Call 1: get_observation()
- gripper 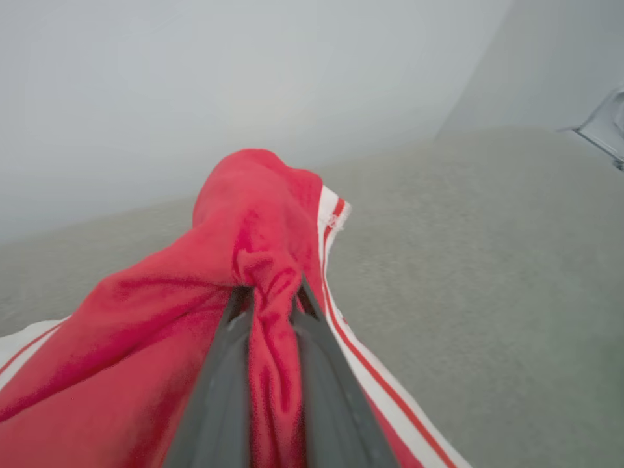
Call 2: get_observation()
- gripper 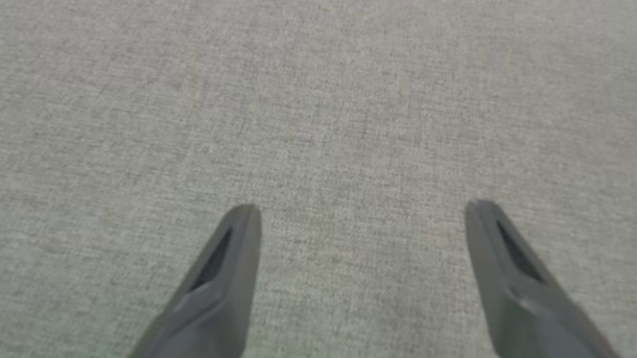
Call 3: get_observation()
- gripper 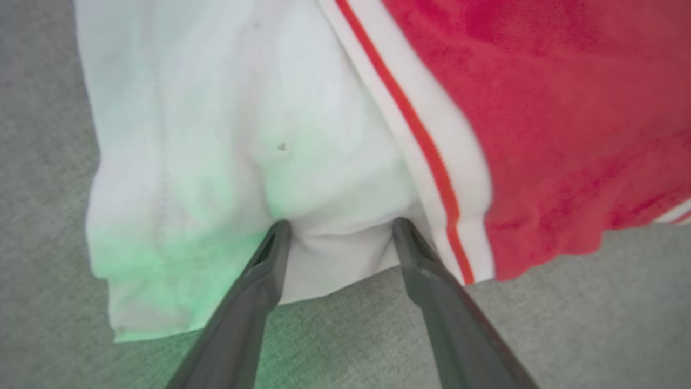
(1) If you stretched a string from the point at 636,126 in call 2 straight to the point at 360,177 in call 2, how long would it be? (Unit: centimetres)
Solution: Around 11 cm, point to point.
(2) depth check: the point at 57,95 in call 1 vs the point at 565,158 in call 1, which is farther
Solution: the point at 565,158 in call 1
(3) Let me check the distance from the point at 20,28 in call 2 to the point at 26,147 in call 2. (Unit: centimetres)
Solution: About 7 cm.
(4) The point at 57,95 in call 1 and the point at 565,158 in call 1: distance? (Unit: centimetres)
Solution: Estimated: 68 cm.
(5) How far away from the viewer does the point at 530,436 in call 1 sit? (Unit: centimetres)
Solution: The depth is 24 cm.
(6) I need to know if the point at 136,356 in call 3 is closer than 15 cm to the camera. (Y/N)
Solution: Y
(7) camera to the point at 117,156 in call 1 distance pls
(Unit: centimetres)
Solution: 35 cm, roughly.
